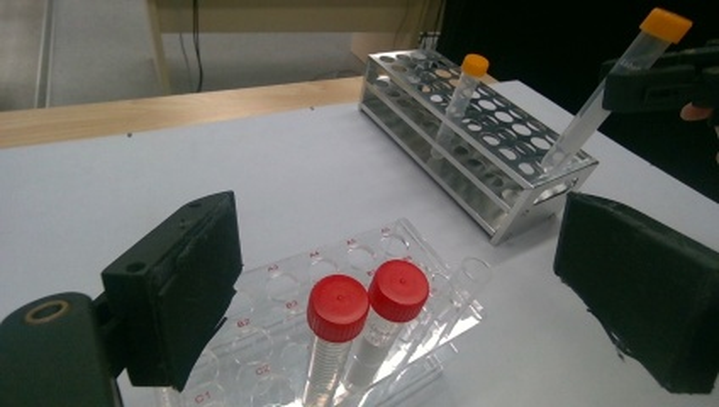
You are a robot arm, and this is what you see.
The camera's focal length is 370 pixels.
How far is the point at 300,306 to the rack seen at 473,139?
22.0 cm.
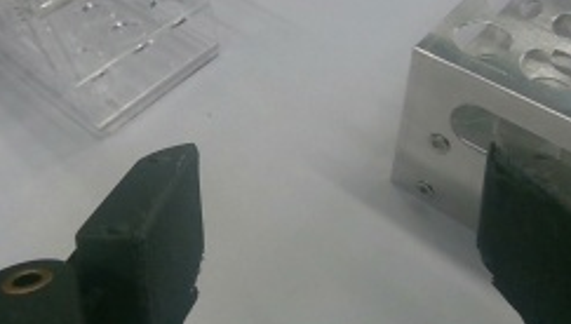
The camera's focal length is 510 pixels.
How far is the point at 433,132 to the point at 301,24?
13.4 cm.
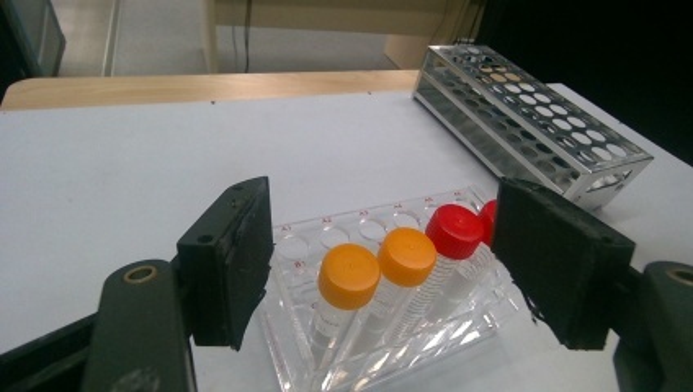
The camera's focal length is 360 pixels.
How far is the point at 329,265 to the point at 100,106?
34.5 cm.
